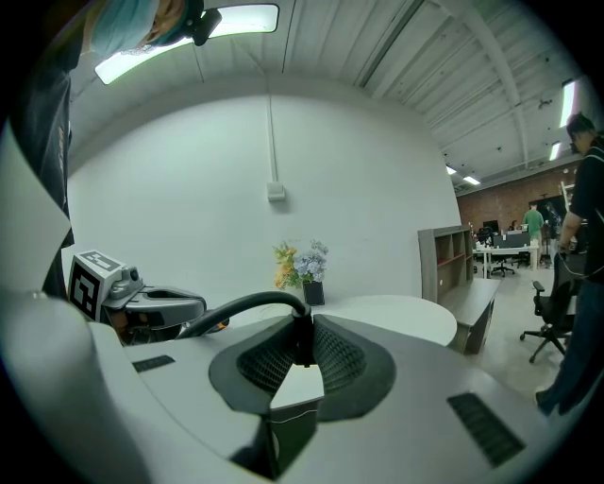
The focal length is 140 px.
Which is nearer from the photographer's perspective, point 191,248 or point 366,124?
point 191,248

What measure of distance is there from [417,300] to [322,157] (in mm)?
924

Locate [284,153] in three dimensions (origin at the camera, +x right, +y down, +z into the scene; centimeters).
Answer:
(-12.1, -52.4, 76.3)

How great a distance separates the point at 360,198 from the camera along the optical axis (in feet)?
2.81

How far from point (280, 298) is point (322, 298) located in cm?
58.8

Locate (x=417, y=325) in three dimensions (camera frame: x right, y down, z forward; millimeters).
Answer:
(354, 263, 340)

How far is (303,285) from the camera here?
631 mm

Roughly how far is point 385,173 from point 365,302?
3.024 feet

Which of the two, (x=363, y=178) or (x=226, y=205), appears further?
(x=363, y=178)

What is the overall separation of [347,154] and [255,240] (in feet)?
2.68

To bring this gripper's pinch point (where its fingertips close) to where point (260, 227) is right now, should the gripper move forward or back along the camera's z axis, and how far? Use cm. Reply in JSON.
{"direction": "forward", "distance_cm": 60.4}

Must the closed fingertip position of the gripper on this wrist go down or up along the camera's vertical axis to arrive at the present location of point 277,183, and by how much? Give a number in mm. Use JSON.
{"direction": "up", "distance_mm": 353}

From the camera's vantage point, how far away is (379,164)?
0.93 meters

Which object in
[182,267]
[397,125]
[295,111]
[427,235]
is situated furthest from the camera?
[397,125]

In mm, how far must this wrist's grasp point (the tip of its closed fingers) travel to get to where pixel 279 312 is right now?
582

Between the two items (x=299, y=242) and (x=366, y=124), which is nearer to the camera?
(x=299, y=242)

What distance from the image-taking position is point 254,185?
71.6cm

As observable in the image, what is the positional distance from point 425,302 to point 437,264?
0.65 meters

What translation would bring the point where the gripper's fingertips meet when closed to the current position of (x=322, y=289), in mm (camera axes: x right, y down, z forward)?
(87, 167, 530)

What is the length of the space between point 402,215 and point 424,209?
329mm

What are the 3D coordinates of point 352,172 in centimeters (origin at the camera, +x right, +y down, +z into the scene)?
(31.2, -45.6, 85.8)

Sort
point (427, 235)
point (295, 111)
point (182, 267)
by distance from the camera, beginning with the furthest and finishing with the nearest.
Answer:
1. point (427, 235)
2. point (295, 111)
3. point (182, 267)

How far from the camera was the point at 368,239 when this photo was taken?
85.1 cm

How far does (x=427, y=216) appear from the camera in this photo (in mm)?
1021

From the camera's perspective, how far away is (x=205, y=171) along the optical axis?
2.173 feet

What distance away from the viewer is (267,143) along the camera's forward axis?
74.6 cm

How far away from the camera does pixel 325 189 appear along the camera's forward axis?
2.637 ft
